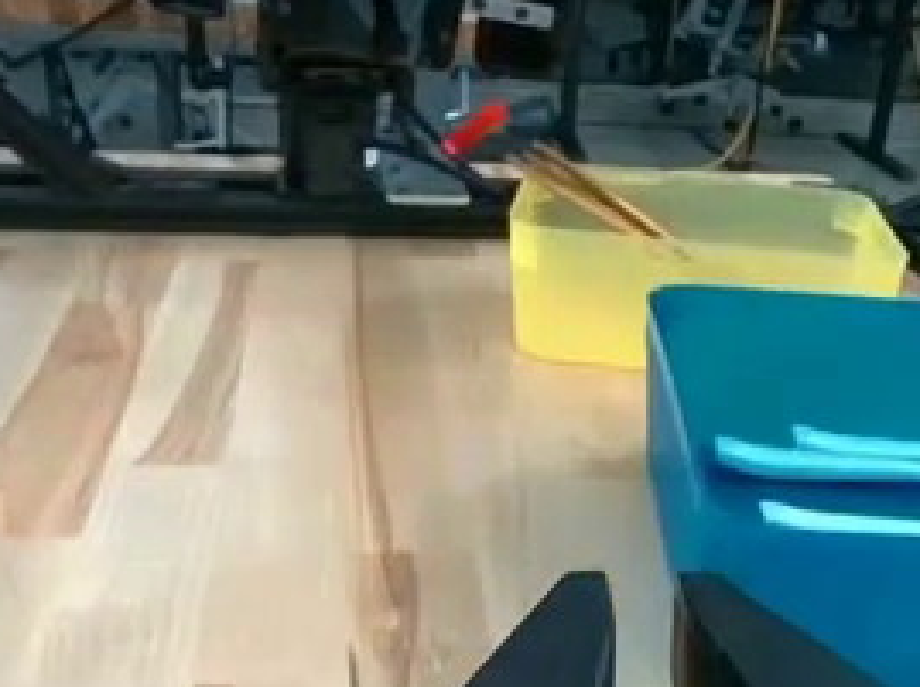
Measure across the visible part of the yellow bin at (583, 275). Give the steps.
Physical size ≈ 17.9 cm
Edge pixels: (514, 270), (904, 270)
Size in pixels = 904 − 514 = 390 px
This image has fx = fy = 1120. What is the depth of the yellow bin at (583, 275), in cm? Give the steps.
Depth = focal length × physical size ÷ size in pixels = 1120 × 17.9 ÷ 390 = 51.4 cm
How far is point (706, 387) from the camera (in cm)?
45.8
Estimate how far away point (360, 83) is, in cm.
64.7
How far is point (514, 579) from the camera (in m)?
0.374
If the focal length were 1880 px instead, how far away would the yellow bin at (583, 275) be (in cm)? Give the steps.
Depth = focal length × physical size ÷ size in pixels = 1880 × 17.9 ÷ 390 = 86.3 cm
